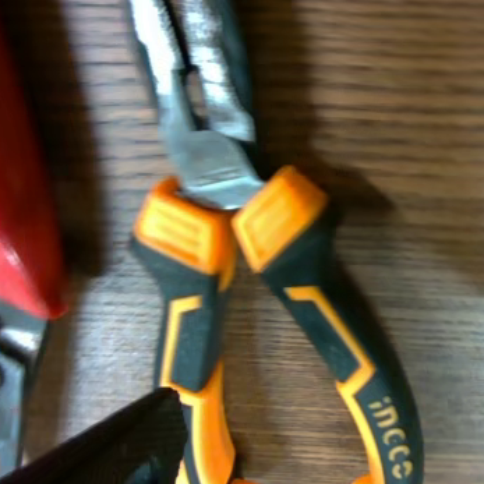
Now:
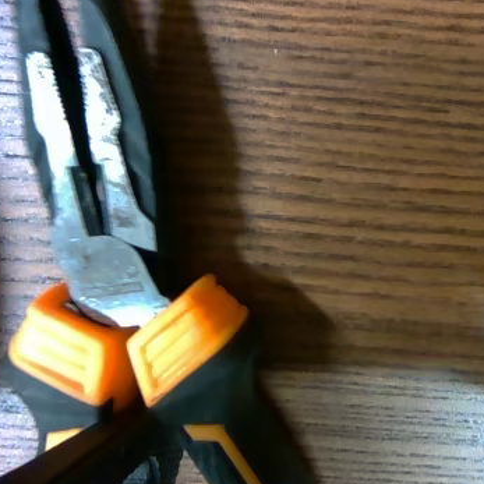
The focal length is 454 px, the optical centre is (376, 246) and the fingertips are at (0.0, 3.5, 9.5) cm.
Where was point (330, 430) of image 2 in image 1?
[387, 302]
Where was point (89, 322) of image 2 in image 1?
[197, 207]
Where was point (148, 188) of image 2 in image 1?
[245, 86]
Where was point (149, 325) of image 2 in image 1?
[249, 206]
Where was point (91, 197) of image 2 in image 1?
[195, 97]
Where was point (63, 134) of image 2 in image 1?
[161, 37]
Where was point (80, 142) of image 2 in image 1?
[181, 47]
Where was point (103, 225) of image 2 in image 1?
[202, 120]
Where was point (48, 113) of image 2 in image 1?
[148, 23]
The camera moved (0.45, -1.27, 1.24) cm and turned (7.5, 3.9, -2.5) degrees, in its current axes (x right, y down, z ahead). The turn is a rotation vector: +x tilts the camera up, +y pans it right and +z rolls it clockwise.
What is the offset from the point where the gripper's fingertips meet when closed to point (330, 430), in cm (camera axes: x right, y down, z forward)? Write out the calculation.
Same point in image 1: (387, 302)
Lens distortion: small
With the camera's turn undone = (387, 302) rotated by (-7.5, -3.9, 2.5) degrees = (352, 364)
Shift in y = 364 - 430 = -66 px
Pixels from centre = 364 - 246 = 118 px
Depth = (focal length * move down - pixels from centre * move ahead) / shift = (454 * (-1.27) - 118 * 1.24) / (-66) = (-576.58 - 146.32) / (-66) = -722.9 / (-66) = 11.0 cm
Right of the camera = (x - centre x) * depth / focal length = (330 - 376) * 11.0 / 454 = -1.1 cm
Down from the camera = (y - centre y) * depth / focal length = (430 - 246) * 11.0 / 454 = 4.5 cm
From the fingertips = (right, down, depth) - fingertips = (-1.1, 4.5, 11.0) - (0.0, 3.5, 9.5) = (-1.1, 1.0, 1.5) cm
Would closing now pinch that exact spot? maybe
